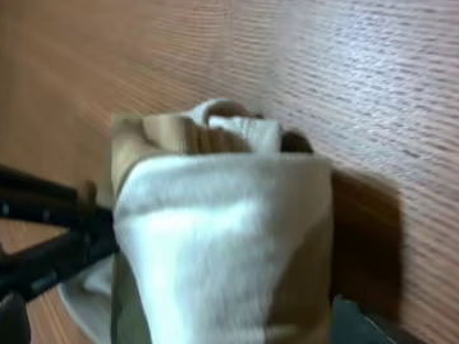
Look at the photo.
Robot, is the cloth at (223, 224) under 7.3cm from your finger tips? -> yep
